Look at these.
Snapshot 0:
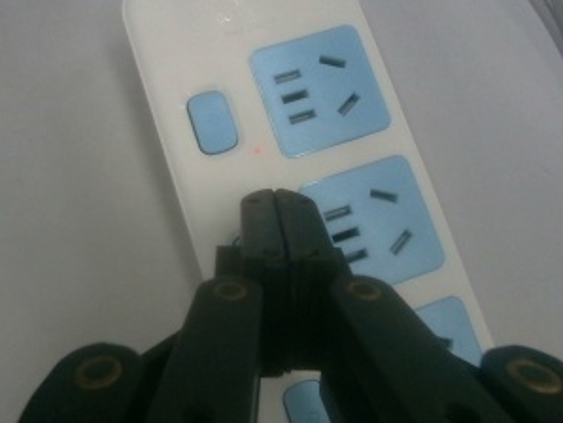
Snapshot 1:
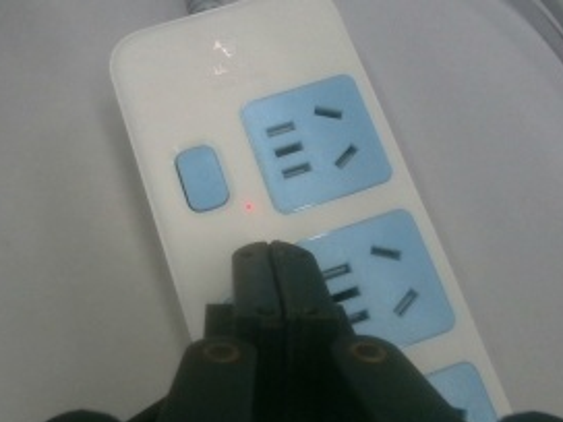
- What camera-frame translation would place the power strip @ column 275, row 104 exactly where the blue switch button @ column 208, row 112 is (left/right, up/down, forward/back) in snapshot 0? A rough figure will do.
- left by 0.02 m / down by 0.00 m / back by 0.00 m
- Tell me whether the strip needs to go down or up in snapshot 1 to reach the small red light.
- down
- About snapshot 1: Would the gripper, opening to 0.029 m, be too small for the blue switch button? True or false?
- false
